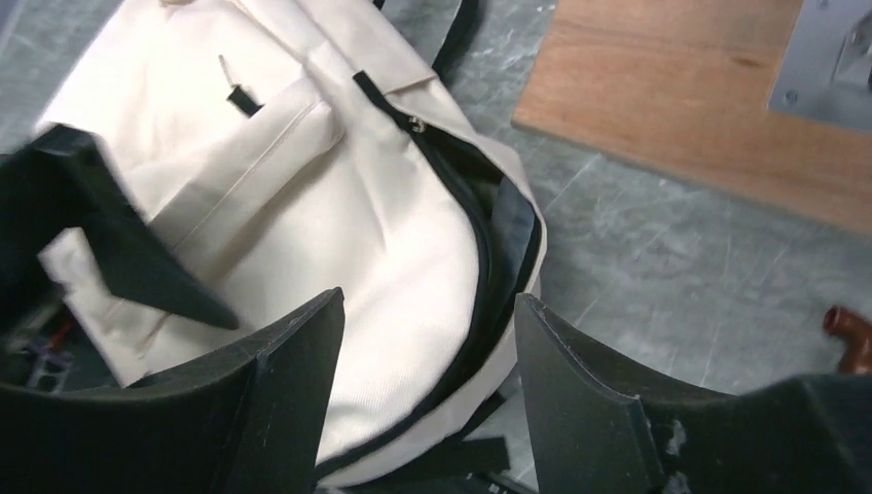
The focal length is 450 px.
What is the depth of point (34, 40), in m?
0.499
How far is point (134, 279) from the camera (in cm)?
24.1
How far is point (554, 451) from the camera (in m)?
0.096
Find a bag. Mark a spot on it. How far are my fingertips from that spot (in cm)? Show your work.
Where the fingertips would meet: pixel (426, 301), depth ≈ 14.9 cm
Bag: pixel (313, 177), depth ≈ 27.4 cm
Ahead = object depth − fingertip depth = 27.4 − 14.9 = 12.5 cm
Right of the fingertips ≈ -7.5 cm
Down from the fingertips ≈ -6.0 cm
Distance = √(ahead² + right² + down²) = √(12.5² + (-7.5)² + (-6.0)²) = 15.8 cm
